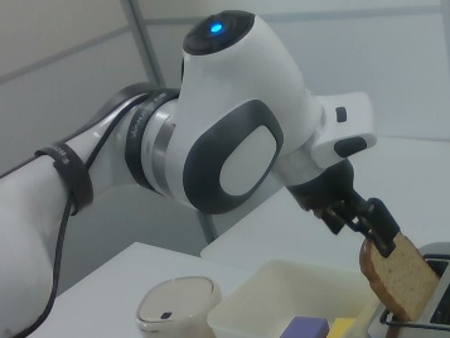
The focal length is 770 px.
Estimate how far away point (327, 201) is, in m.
0.831
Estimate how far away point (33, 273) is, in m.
0.579
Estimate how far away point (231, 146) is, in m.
0.674
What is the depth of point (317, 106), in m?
0.761
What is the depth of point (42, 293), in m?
0.591
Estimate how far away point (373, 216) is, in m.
0.837
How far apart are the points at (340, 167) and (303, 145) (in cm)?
7.3
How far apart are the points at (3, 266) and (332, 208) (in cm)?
39.8
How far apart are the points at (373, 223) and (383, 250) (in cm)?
7.9
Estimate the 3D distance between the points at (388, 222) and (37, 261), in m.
0.402
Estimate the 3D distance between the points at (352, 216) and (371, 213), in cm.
4.0
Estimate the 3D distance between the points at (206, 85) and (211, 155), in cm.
6.3
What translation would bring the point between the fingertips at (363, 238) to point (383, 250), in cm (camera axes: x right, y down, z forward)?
2.2, 1.6, -3.9
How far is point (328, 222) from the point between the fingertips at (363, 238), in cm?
4.9
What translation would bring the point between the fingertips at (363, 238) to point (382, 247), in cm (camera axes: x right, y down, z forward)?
2.0, 1.3, -4.4
